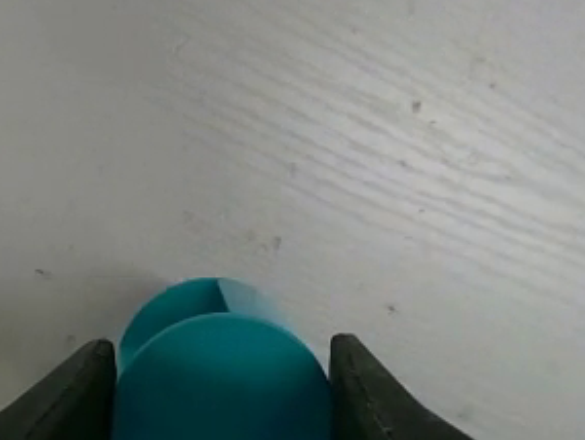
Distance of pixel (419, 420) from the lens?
100 millimetres
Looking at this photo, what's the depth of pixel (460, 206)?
214 millimetres
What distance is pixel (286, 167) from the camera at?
208 millimetres
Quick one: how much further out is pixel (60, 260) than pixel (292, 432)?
63 millimetres
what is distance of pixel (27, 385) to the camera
199 millimetres
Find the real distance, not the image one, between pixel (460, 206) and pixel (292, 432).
97 millimetres
